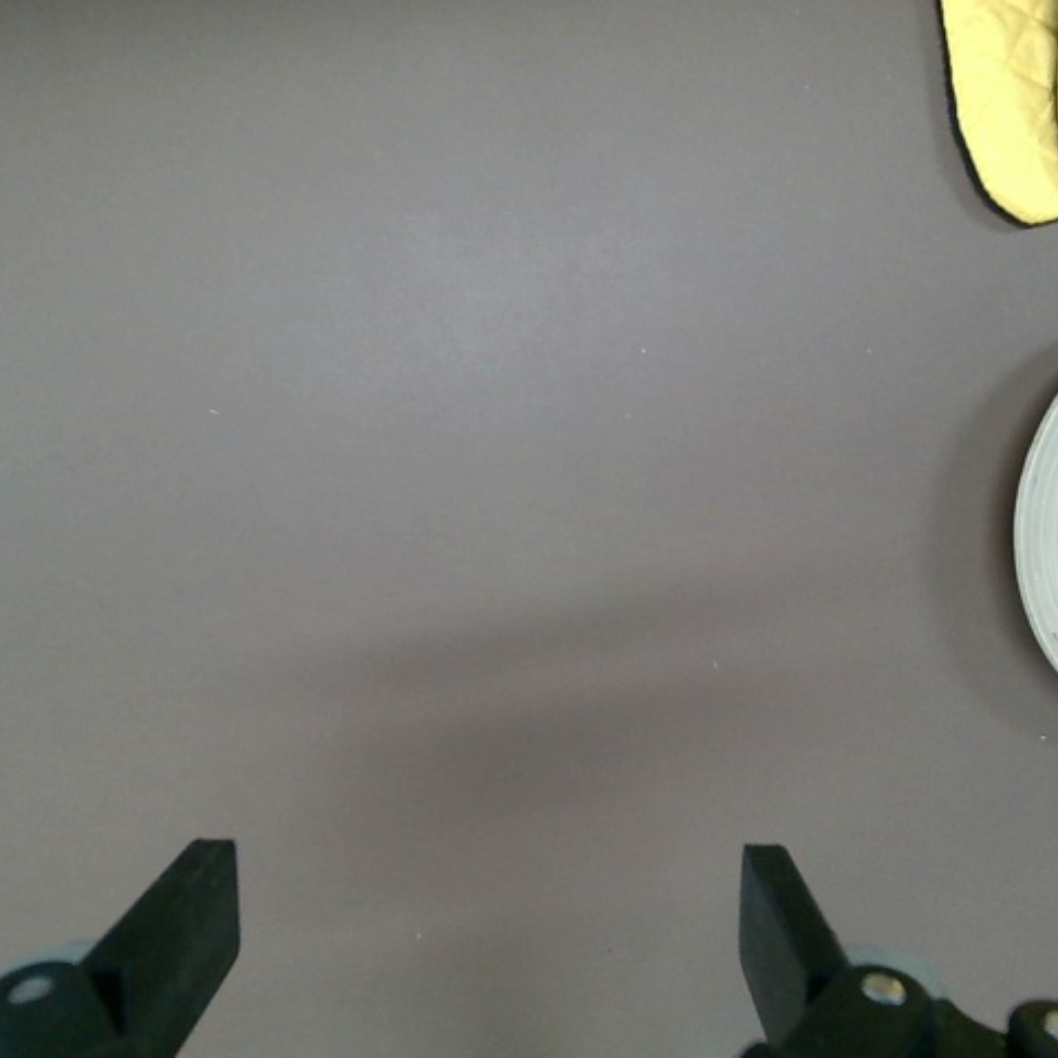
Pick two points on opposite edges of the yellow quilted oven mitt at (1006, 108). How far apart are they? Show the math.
Actual size ≈ 5.9 cm
Opposite edges: (956, 116), (1054, 102)
Size in the image = sqrt((1054 - 956)^2 + (116 - 102)^2) = 99 px
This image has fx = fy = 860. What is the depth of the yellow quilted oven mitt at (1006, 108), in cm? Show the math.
Depth = focal length * actual size / size in the image = 860 * 5.9 / 99 = 51.3 cm
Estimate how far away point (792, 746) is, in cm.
58.3
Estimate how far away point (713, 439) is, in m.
0.56
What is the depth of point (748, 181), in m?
0.54
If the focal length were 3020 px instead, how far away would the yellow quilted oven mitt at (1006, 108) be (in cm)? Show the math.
Depth = focal length * actual size / size in the image = 3020 * 5.9 / 99 = 180.0 cm
